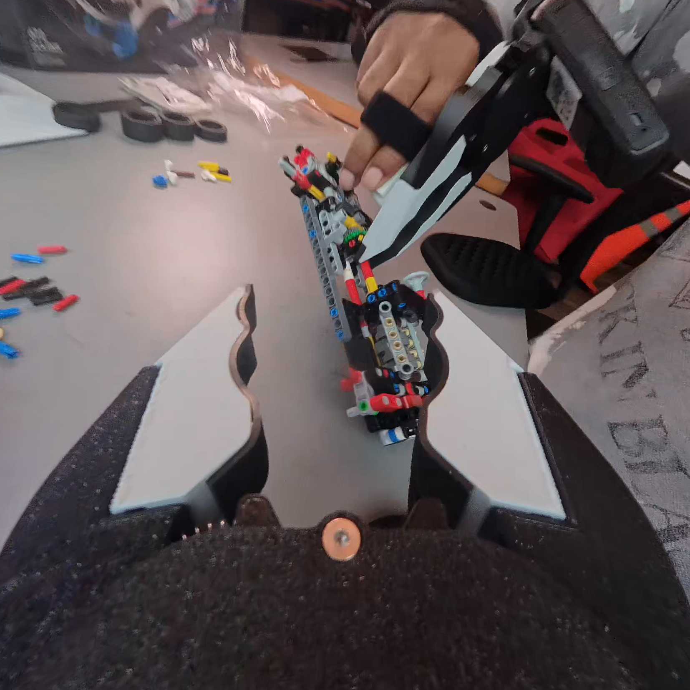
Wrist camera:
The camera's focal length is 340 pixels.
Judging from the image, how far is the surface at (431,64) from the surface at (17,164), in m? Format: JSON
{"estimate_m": 0.366}
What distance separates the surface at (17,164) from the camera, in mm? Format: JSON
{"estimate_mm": 295}
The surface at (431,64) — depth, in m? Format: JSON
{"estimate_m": 0.191}
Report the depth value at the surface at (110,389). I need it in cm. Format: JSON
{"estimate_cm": 20.0}
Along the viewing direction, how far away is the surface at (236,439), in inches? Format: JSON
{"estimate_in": 2.9}
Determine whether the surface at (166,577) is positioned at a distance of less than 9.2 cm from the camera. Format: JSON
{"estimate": true}
